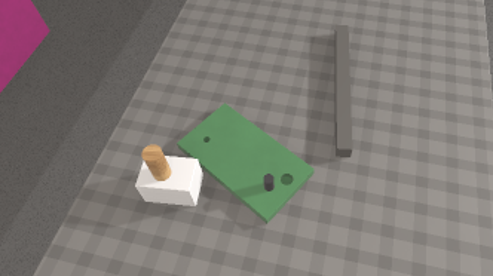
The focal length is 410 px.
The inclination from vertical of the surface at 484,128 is 90 deg.
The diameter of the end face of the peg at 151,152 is 0.02 m.
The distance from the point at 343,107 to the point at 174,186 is 0.25 m.
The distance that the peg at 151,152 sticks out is 0.05 m.
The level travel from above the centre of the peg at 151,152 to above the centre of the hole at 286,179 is 0.15 m.
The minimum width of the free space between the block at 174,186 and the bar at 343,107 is 0.18 m.
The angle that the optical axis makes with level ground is 57 deg.
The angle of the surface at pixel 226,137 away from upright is 90 deg.
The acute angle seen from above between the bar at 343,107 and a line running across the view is 83 deg.
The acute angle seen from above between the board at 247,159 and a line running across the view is 44 deg.
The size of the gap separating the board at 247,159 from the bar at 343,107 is 0.04 m.
